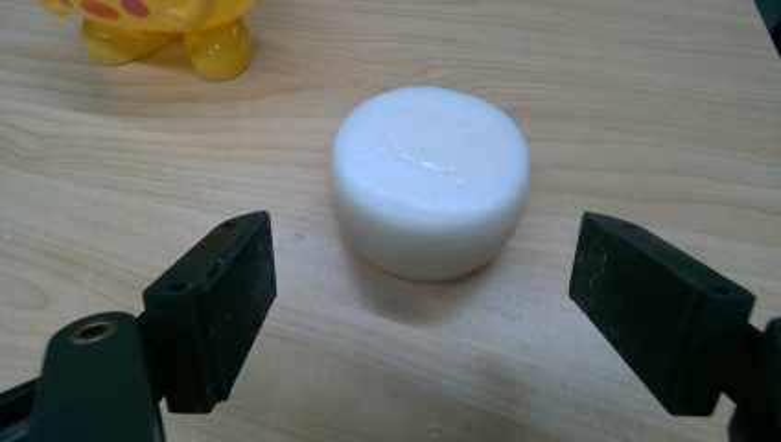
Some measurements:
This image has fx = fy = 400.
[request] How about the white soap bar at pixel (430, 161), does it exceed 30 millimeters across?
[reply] yes
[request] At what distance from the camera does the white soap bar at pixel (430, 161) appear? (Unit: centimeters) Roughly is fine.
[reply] roughly 12 centimeters
